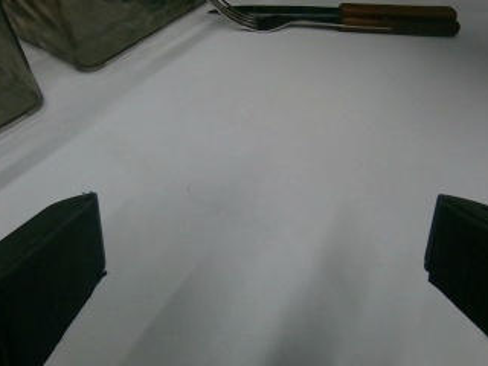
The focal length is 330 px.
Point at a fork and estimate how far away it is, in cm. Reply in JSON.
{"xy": [371, 19], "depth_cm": 25.7}
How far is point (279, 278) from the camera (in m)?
0.132
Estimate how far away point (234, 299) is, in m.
0.126
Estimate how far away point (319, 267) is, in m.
0.137
